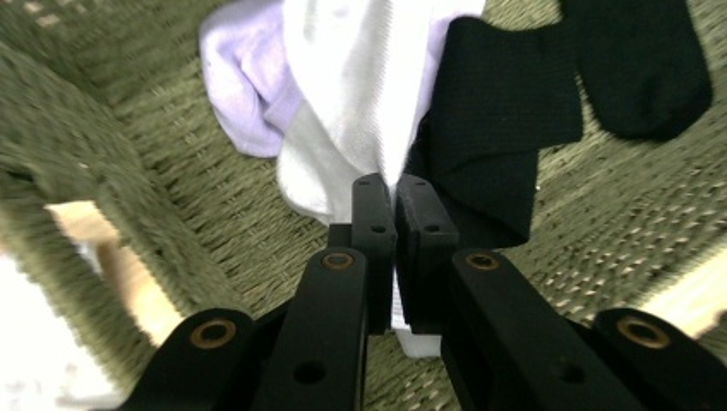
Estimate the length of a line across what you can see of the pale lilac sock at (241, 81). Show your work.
Real size: about 4.2 cm
Edge pixels: (207, 88), (291, 72)
Size in pixels = sqrt((291 - 207)^2 + (88 - 72)^2) = 86 px
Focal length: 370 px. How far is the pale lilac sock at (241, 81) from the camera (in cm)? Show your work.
Distance from the camera = focal length * real size / size in pixels = 370 * 4.2 / 86 = 18.1 cm
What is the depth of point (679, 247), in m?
0.18
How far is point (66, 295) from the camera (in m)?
0.10
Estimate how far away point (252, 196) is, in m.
0.21
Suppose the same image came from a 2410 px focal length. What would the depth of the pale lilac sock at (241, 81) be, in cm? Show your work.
Distance from the camera = focal length * real size / size in pixels = 2410 * 4.2 / 86 = 117.7 cm
